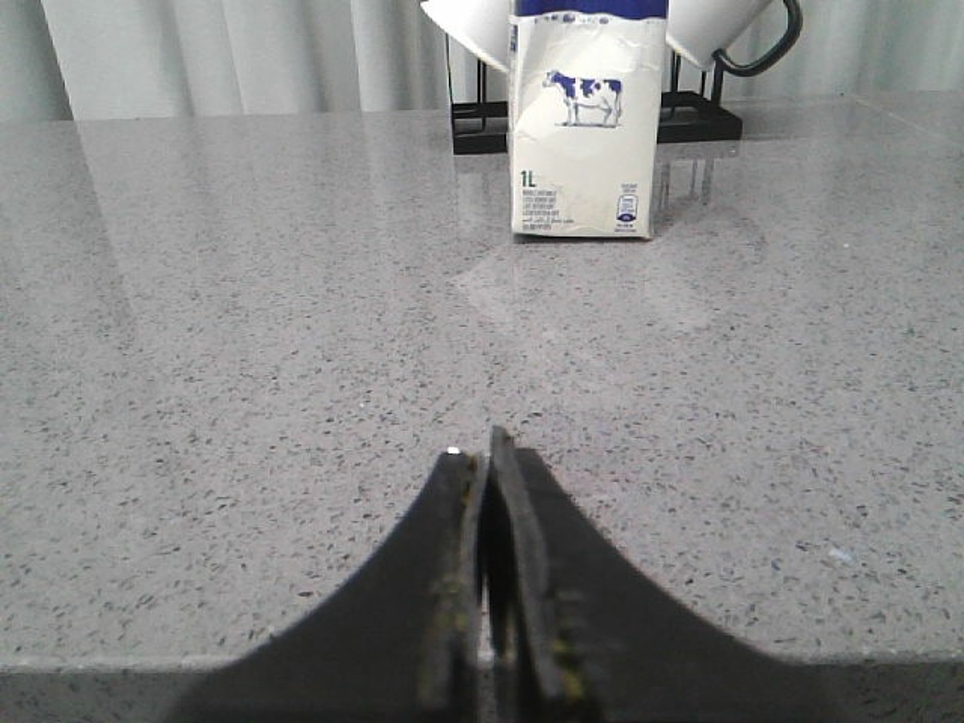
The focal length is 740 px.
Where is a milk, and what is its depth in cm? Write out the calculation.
Pixel: (583, 130)
Edges: (509, 120), (658, 120)
Span in pixels = 658 - 509 = 149 px
True span ~ 7.2 cm
Distance from the camera = focal length * true span / span in pixels = 740 * 7.2 / 149 = 35.8 cm
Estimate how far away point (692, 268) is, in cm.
36.2
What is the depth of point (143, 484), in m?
0.231
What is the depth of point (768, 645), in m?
0.172
